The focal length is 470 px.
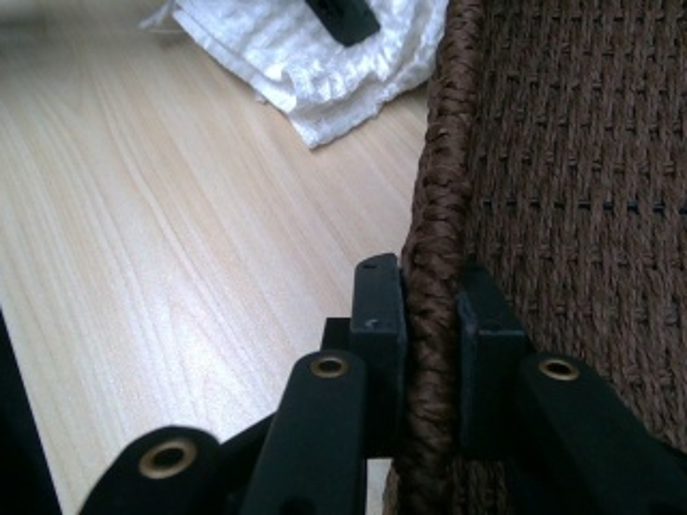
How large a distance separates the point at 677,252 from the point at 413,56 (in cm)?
15.5

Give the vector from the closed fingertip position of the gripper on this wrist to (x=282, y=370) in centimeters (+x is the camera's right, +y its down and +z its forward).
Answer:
(-4.1, 4.1, 8.5)

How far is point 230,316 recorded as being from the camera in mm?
209

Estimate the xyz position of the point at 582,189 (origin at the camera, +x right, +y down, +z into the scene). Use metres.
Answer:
(0.104, -0.029, 0.197)

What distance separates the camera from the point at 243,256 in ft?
0.73

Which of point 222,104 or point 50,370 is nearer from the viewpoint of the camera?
point 50,370

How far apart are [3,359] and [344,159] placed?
0.23 meters

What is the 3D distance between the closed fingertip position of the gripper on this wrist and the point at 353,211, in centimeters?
11.9

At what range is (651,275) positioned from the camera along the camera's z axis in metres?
0.18

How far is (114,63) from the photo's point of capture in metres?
0.29

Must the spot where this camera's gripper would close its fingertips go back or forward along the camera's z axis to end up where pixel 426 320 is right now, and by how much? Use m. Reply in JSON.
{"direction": "back", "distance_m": 0.025}

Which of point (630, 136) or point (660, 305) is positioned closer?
point (660, 305)

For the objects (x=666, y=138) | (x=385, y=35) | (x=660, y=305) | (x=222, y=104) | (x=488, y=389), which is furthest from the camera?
(x=222, y=104)

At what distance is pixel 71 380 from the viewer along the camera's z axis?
205 millimetres

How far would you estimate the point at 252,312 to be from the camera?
209mm

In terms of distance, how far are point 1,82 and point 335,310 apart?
9.90 inches

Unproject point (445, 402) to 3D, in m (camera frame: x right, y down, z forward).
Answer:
(0.018, 0.025, 0.080)

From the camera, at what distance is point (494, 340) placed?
0.07 m

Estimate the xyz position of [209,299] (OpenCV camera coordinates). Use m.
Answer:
(-0.060, 0.019, 0.214)

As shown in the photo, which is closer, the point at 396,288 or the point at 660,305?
the point at 396,288

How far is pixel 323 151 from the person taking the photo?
243 mm

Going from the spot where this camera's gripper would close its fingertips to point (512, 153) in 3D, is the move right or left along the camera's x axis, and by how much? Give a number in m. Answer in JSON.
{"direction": "right", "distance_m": 0.061}

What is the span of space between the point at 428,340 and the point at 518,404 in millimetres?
21

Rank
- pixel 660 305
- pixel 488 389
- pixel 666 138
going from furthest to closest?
pixel 666 138 > pixel 660 305 > pixel 488 389

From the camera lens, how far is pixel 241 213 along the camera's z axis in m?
0.23

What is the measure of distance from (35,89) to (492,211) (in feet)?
0.89

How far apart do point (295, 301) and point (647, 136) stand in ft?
0.58
